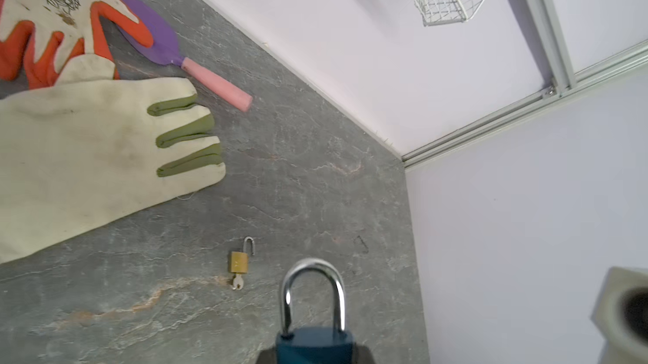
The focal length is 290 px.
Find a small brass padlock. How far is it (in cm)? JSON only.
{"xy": [237, 256], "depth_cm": 37.6}
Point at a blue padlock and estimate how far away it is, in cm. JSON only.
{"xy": [312, 350], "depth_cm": 8.8}
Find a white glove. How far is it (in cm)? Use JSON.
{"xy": [52, 160], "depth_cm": 27.2}
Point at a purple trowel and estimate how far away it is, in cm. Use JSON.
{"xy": [162, 54], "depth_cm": 38.8}
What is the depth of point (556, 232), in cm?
60.6
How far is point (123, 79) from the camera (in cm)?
34.8
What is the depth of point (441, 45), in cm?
59.1
